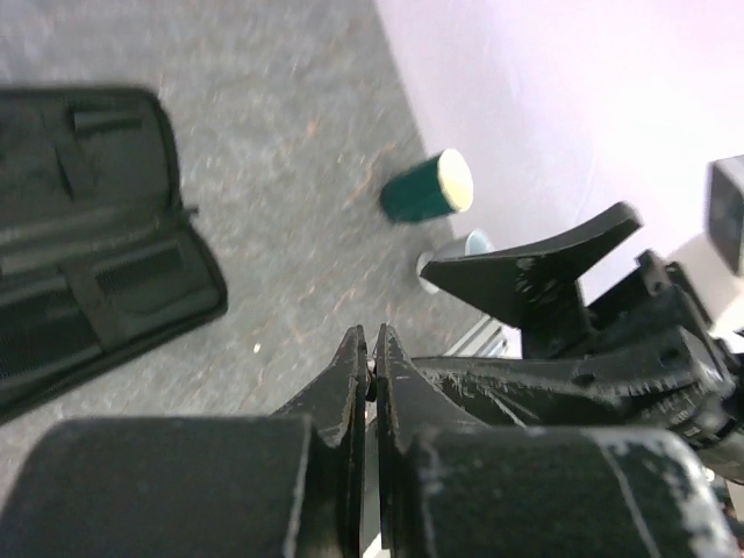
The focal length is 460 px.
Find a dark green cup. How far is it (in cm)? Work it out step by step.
Location: (435, 191)
Endpoints: (386, 214), (469, 172)
Span in pixels = sqrt((469 - 386)^2 + (214 - 172)^2) = 93 px
Physical span: about 13.0 cm
Distance from the camera = focal length * physical span / span in pixels = 460 * 13.0 / 93 = 64.3 cm
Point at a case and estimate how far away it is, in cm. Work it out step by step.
Location: (109, 273)
Endpoints: (113, 87), (113, 366)
Span in pixels = 366 - 87 = 279 px
Physical span: about 21.8 cm
Distance from the camera = focal length * physical span / span in pixels = 460 * 21.8 / 279 = 35.9 cm
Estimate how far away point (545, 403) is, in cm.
19.6
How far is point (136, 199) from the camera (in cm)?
38.2
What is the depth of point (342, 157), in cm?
61.9
